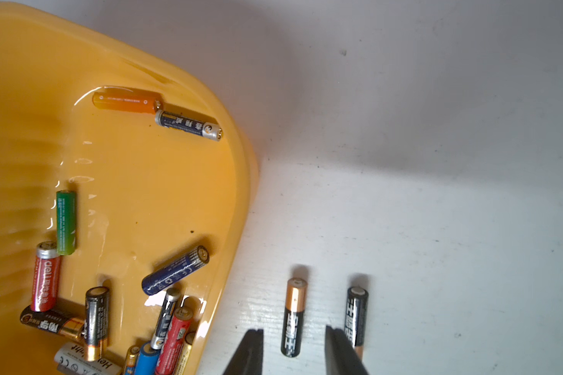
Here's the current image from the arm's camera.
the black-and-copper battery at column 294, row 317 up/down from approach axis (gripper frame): down by 2.1 inches
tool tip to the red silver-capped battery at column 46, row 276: 7.9 inches
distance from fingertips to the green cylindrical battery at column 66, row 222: 7.3 inches
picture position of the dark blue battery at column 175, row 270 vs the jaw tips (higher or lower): higher
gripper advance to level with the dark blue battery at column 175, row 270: 2.8 inches
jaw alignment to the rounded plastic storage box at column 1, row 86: left by 6.2 inches, up by 2.9 inches
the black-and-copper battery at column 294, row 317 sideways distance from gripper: right by 0.1 inches
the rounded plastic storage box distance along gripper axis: 3.4 inches
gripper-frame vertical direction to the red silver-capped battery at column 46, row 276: down
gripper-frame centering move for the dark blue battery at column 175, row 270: left by 3.1 inches, down by 1.2 inches
